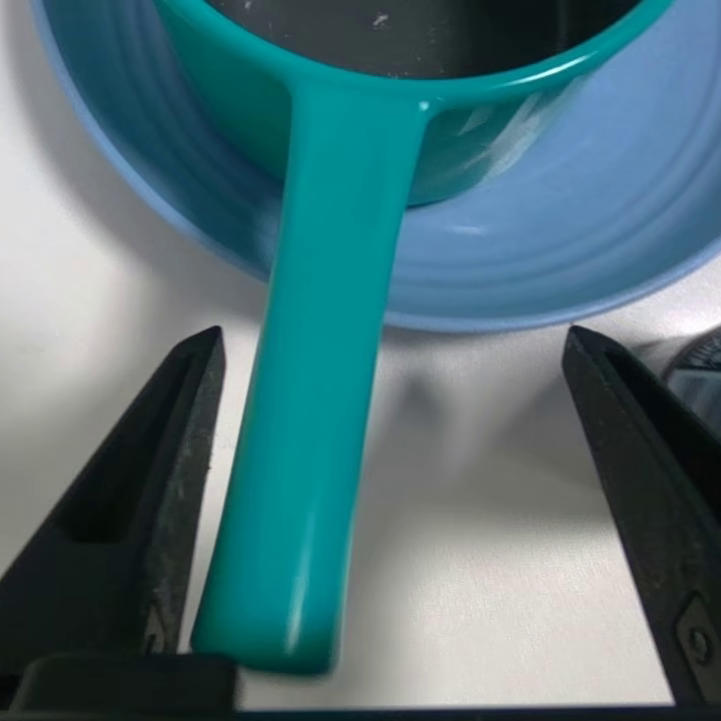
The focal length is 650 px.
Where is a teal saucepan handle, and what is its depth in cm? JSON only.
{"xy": [270, 612], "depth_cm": 8.1}
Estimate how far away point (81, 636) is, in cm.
6.6
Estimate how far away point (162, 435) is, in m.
0.095
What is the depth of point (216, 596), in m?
0.083
